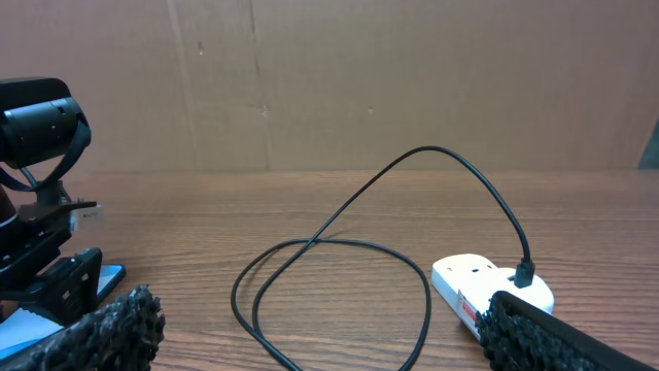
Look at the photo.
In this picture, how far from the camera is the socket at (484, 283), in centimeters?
27.4 cm
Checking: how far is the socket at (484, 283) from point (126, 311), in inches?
10.6 in
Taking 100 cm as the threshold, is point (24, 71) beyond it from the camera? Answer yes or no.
no
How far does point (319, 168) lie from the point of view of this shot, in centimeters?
64.6 cm
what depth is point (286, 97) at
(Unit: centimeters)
59.4 cm
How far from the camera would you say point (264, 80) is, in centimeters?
58.6 cm
